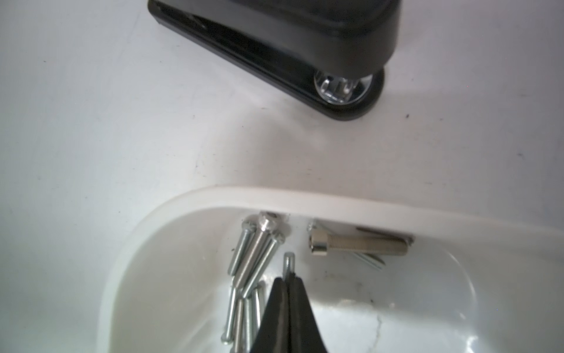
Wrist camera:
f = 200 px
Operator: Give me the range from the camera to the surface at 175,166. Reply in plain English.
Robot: Roughly 134 mm.
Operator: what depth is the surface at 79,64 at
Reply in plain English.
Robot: The surface at 79,64 sits about 150 mm away.
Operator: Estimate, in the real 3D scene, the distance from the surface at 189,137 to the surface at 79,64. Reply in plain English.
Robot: Around 110 mm.
